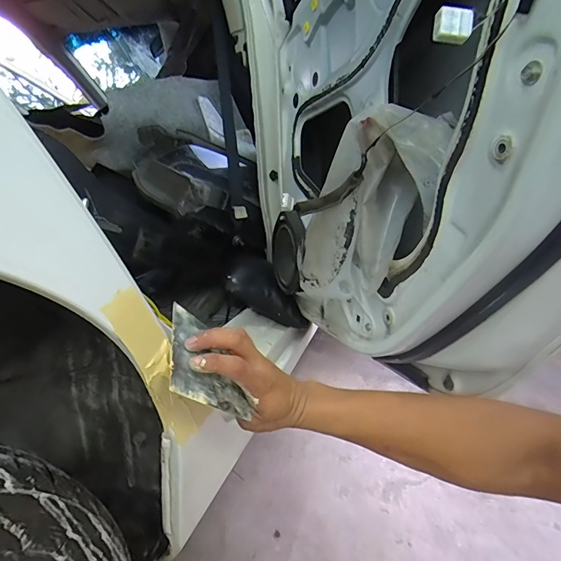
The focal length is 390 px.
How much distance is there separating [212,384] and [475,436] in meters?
0.255

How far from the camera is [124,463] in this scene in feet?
1.663

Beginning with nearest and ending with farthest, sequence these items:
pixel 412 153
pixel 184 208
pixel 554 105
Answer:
pixel 554 105 → pixel 412 153 → pixel 184 208

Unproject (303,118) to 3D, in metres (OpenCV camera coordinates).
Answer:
(0.048, -0.333, 0.790)

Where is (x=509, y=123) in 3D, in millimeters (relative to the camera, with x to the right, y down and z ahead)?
(199, -136, 334)

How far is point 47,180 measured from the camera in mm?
223

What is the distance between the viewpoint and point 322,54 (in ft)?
2.304

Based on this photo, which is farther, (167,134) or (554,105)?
(167,134)

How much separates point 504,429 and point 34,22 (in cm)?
240.1

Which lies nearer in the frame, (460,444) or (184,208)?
(460,444)

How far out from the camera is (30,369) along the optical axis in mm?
460

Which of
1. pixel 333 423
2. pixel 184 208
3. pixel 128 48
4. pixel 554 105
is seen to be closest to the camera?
pixel 554 105

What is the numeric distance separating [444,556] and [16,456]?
0.833 metres

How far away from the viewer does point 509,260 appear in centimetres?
39.3

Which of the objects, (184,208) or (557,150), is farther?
(184,208)

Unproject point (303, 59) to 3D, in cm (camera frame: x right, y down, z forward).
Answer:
(4.7, -44.4, 77.4)

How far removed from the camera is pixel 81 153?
39.82 inches

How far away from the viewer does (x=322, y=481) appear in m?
0.926

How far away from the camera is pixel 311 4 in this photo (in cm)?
68.9

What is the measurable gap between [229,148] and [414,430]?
89.3 centimetres

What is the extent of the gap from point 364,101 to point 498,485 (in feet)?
1.656

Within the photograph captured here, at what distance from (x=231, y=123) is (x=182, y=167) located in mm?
210

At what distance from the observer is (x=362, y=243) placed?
0.581 metres
